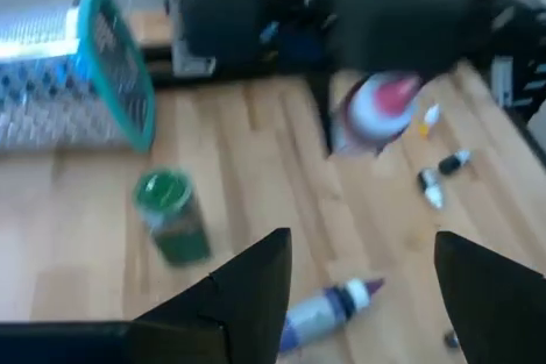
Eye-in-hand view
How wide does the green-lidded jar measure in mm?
about 39 mm
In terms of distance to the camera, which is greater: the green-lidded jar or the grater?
the grater
